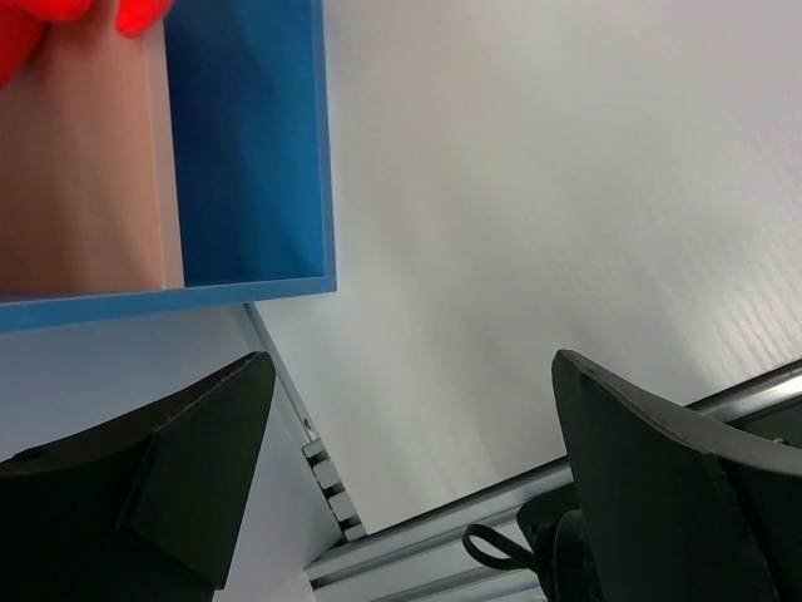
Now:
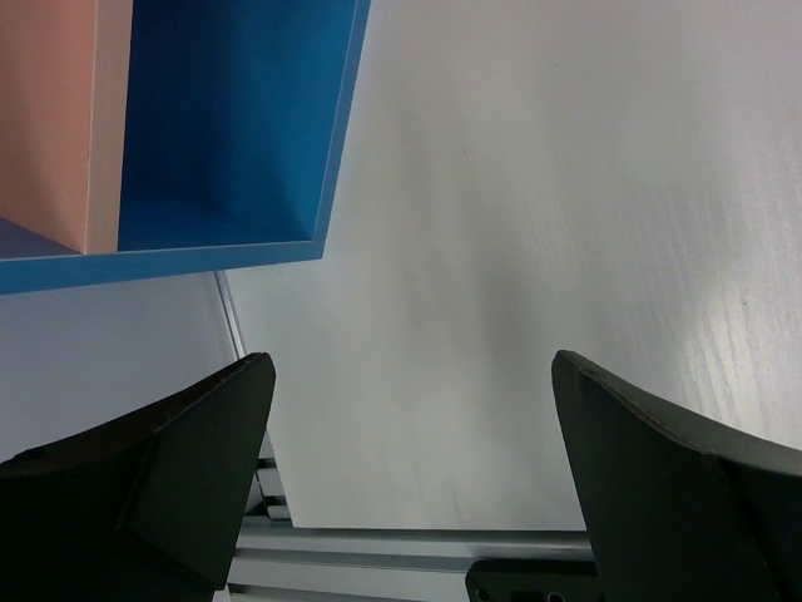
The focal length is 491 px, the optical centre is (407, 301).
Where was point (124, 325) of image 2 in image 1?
hidden
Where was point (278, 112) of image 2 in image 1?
[279, 191]
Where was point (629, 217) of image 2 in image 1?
[544, 175]
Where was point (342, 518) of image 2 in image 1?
[407, 509]
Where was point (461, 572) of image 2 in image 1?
[515, 517]
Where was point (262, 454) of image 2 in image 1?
[327, 481]
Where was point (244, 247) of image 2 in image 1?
[272, 283]
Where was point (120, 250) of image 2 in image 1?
[185, 288]
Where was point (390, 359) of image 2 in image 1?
[407, 351]
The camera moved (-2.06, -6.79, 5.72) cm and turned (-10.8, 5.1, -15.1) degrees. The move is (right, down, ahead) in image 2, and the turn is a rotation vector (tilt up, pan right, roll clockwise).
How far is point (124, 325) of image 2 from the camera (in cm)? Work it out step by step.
In image 1: hidden, so can't triangulate
Estimated depth ~ 34.3 cm
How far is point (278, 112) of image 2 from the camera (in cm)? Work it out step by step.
In image 1: (279, 191)
Lens distortion: small
Corrected for the turn = (279, 191) rotated by (10.8, -5.1, 15.1) degrees = (270, 45)
Shift in y = 45 - 112 = -67 px
Pixels from centre = 45 - 301 = -256 px
Depth = (focal length * move down - pixels from centre * move ahead) / shift = (491 * (-6.79) - (-256) * 5.72) / (-67) = (-3333.89 - (-1464.32)) / (-67) = -1869.57 / (-67) = 27.9 cm
